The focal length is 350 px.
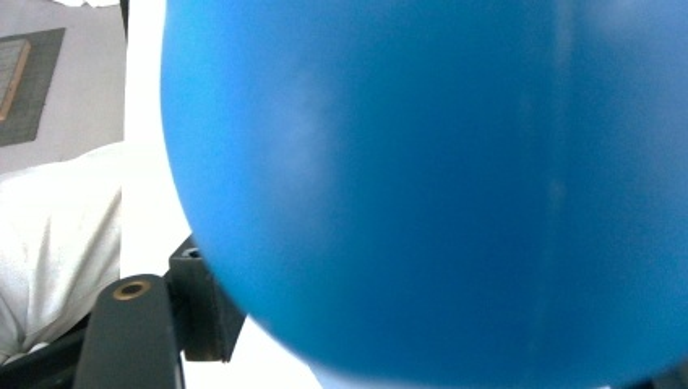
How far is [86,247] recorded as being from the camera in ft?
1.197

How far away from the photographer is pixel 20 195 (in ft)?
1.173

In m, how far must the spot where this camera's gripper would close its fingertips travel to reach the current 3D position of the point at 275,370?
0.099

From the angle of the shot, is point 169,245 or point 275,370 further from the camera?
point 169,245

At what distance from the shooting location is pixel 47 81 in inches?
50.04

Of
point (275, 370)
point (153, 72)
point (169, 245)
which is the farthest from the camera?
point (153, 72)

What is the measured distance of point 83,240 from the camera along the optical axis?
1.191 ft

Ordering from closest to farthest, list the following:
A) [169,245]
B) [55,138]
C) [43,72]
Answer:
[169,245] → [55,138] → [43,72]

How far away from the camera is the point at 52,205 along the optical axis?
35.8 centimetres

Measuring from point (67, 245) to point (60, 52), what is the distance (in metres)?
1.424

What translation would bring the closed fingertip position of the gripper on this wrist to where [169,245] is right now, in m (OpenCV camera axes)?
(-0.106, 0.022, 0.085)

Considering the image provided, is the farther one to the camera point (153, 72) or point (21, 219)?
point (21, 219)

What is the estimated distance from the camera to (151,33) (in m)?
0.300

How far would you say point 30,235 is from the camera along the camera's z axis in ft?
1.134

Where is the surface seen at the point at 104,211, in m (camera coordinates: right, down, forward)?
(-0.253, 0.019, 0.371)

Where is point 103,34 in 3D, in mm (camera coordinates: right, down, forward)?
(-969, -643, 1411)

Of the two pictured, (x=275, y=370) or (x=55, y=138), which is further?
(x=55, y=138)

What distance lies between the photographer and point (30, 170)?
38.6 centimetres

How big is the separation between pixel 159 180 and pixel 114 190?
0.671 feet

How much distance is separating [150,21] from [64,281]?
0.273 metres

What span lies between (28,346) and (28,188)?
0.160 meters

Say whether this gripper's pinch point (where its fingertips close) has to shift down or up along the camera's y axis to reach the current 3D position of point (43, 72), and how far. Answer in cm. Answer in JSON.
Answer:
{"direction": "up", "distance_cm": 46.0}

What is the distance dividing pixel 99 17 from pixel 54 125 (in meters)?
0.607

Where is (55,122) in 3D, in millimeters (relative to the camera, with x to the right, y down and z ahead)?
(-959, -240, 1168)

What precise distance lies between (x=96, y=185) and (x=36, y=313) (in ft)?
0.453

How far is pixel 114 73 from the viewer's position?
4.218ft
